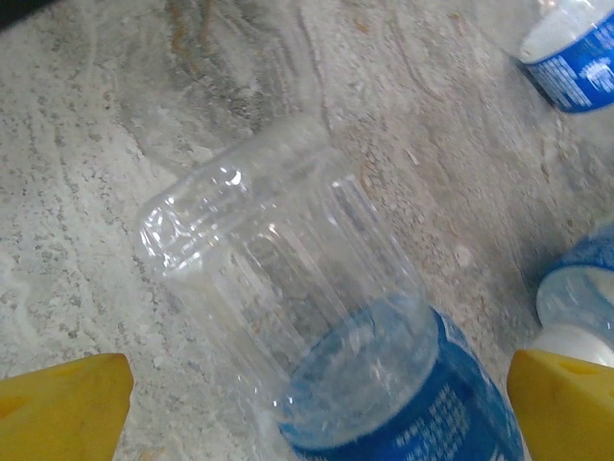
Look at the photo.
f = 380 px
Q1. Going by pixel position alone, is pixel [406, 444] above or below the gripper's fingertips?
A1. below

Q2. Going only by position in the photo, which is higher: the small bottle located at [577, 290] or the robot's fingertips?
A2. the small bottle located at [577, 290]

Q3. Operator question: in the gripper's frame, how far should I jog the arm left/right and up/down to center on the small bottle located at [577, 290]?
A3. 11.3 cm right and 2.1 cm down

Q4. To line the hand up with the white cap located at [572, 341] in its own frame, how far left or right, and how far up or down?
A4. 10.2 cm right and 3.2 cm down

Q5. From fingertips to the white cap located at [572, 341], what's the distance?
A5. 11.7 cm

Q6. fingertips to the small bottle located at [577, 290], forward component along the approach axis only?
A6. 6.7 cm

